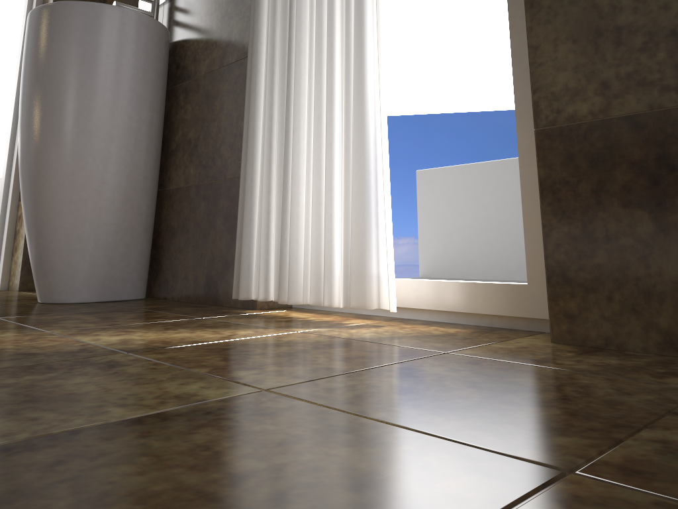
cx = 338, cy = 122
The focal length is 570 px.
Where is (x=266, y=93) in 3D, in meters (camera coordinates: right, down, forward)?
(-0.19, -0.08, 1.51)

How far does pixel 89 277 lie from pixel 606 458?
1608mm

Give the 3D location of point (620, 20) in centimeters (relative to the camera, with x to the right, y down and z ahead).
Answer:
(46, -17, 94)

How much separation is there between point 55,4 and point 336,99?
100 centimetres

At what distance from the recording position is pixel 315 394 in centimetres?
59

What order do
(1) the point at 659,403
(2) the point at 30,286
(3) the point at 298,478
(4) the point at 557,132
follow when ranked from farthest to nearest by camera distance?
(2) the point at 30,286, (4) the point at 557,132, (1) the point at 659,403, (3) the point at 298,478

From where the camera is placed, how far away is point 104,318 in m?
1.30

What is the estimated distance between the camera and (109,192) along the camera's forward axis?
172 centimetres

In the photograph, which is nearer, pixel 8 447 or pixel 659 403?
pixel 8 447

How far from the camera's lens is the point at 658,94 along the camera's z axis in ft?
2.88

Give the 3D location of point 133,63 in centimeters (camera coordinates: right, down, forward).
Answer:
(-65, -19, 180)

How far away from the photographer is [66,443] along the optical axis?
0.44 metres

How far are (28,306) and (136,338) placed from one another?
2.65 feet

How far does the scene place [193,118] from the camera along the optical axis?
1873mm

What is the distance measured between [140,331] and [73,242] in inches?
28.5

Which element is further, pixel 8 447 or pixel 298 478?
pixel 8 447

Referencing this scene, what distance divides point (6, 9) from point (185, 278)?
184cm

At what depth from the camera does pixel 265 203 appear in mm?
1434

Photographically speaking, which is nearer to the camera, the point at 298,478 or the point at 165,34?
the point at 298,478

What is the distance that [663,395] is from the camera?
588mm

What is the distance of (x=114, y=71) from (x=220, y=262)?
67 cm

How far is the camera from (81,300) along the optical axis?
1.69 m

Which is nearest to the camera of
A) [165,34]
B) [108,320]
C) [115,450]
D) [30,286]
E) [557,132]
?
[115,450]
